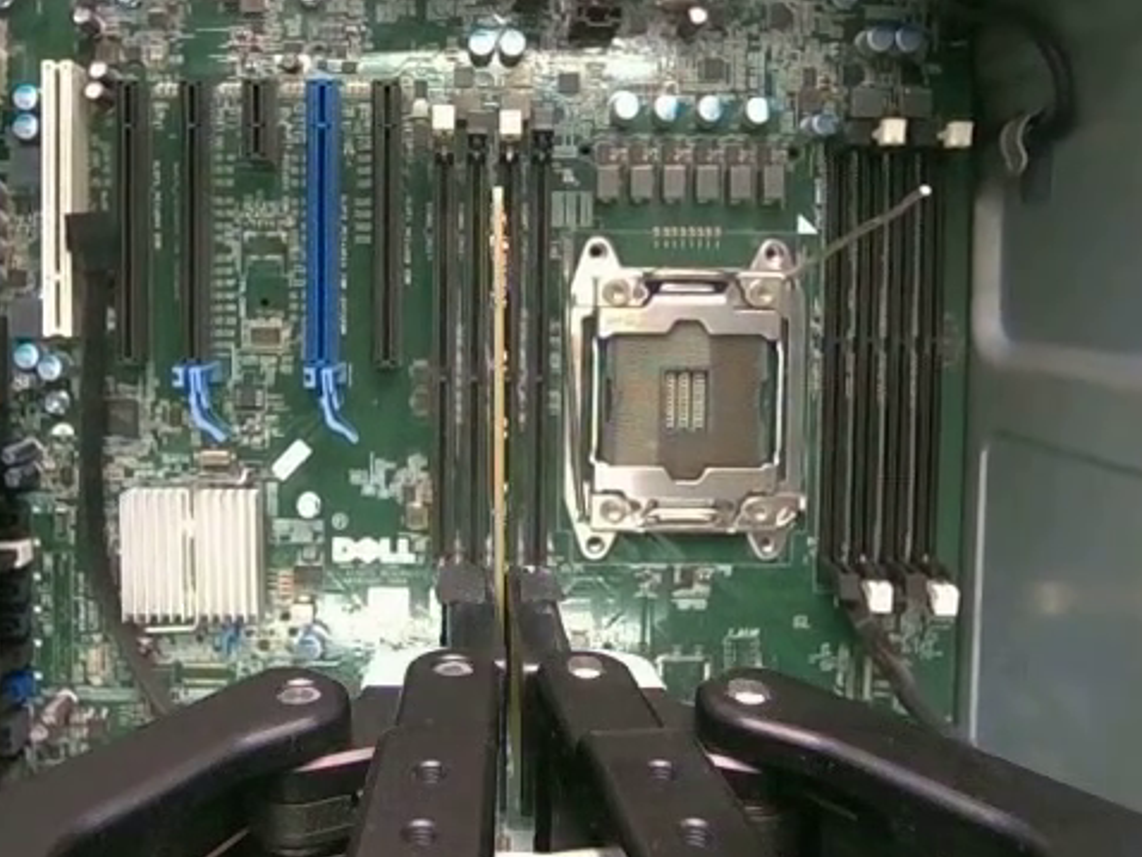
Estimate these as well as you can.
1. If you read the image row by row starting at the bottom edge, which of the CPU socket or the finned silver heatsink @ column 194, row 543 comes up first?
the finned silver heatsink
2. An arrow drawn on the photo from the CPU socket to the finned silver heatsink points which way horizontally, left or right?
left
3. Which way does the finned silver heatsink travel if it's shoved inward, toward the photo's middle, right or left?
right
4. Scanning the photo from top to bottom, do you reach the finned silver heatsink after the CPU socket?
yes
